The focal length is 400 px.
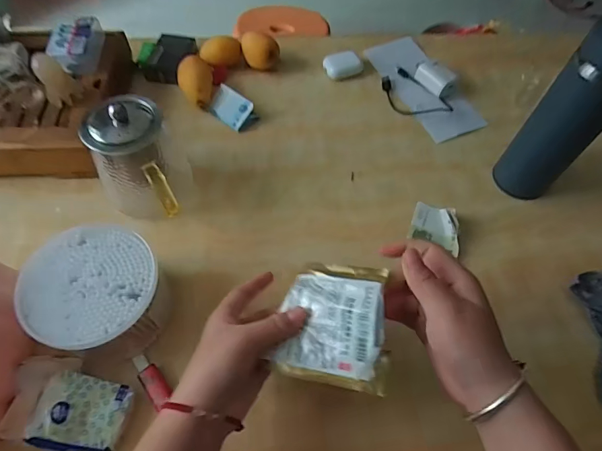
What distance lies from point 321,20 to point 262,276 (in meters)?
0.934

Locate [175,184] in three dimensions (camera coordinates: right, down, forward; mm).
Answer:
(-156, -51, 495)

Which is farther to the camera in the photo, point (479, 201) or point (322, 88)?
point (322, 88)

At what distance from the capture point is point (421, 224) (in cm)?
48.8

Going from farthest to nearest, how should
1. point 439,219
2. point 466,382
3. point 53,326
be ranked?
point 439,219 > point 53,326 > point 466,382

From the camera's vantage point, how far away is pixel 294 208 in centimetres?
50.3

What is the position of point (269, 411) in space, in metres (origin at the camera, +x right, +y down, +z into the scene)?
(-0.030, 0.177, 0.379)

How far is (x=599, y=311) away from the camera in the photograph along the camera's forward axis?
42.6 cm

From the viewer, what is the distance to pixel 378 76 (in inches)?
24.42

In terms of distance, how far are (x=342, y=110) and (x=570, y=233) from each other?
0.336 meters

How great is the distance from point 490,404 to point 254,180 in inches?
14.11

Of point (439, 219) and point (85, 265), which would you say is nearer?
point (85, 265)

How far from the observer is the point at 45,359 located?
38.9 centimetres

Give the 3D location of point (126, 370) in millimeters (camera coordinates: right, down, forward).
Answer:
(-173, 143, 394)

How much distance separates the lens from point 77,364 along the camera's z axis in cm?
38.6

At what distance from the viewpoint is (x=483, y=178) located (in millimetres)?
521

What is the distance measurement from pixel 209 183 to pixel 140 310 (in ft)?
0.652

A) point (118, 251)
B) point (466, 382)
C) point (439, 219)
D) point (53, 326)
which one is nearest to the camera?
point (466, 382)

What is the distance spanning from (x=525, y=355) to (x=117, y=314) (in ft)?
1.360

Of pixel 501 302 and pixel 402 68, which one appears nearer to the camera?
pixel 501 302

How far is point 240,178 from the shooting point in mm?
514

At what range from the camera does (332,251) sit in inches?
18.73

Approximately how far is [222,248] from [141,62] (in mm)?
342
